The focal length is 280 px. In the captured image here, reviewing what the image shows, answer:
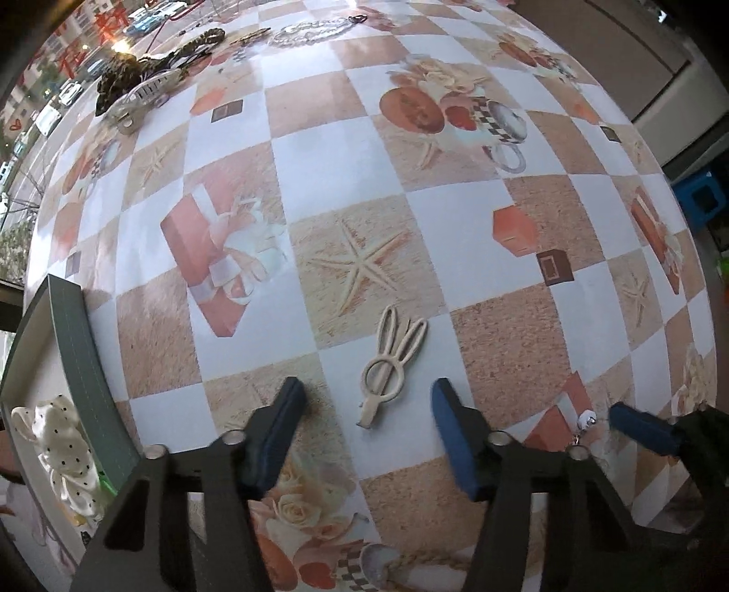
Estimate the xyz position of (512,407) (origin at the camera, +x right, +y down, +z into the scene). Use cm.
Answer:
(7.3, 4.8, 12.3)

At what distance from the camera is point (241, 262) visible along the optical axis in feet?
0.434

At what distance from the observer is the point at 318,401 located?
0.403ft

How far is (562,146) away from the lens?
15.1cm

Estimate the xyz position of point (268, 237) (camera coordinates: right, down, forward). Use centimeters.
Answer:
(-5.1, -3.8, 13.5)

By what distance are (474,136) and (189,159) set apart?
0.192 metres

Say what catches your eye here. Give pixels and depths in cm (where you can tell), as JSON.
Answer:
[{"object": "blue stool", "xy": [701, 195]}, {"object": "cream rabbit-shaped hair clip", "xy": [392, 364], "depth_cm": 12.2}, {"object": "white dotted scrunchie", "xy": [59, 446]}, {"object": "grey-green tray", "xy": [78, 346]}]

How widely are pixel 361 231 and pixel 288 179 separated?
0.053 meters

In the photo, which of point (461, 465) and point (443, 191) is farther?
point (443, 191)

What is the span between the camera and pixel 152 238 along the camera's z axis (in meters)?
0.134

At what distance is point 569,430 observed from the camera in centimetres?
12.1

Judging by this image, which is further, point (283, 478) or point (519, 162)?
point (519, 162)

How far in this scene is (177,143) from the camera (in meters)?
0.147

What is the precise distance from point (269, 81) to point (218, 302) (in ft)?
0.588

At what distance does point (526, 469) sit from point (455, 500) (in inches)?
2.93

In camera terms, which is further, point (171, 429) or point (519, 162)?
point (519, 162)

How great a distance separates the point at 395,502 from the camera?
0.115 m

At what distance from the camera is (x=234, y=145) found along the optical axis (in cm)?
14.5
